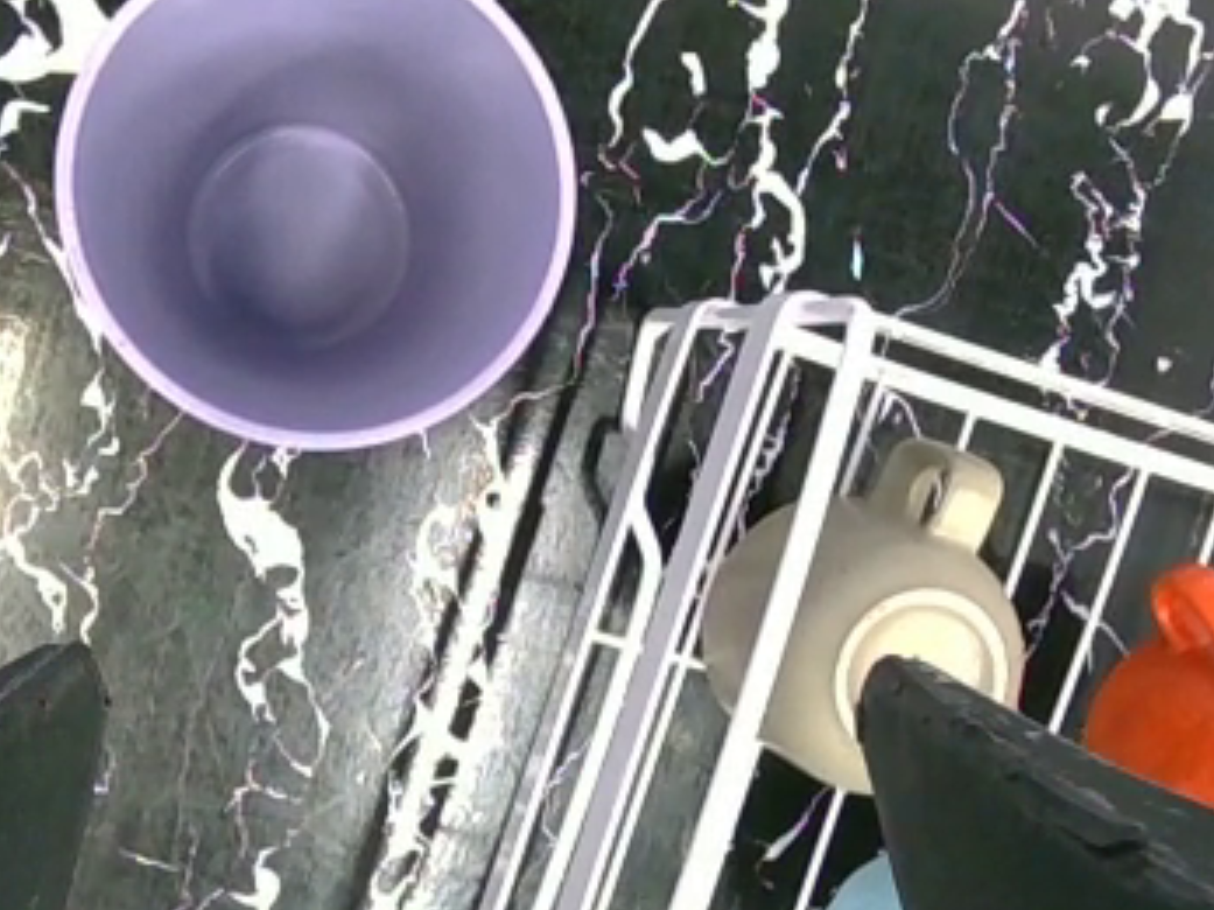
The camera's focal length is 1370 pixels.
width of the lavender tumbler at column 313, row 183	8.7cm.
3D distance between the small grey-brown cup at column 869, row 610 and the lavender tumbler at column 313, row 183	17.6cm.
the small grey-brown cup at column 869, row 610 depth	28.9cm.
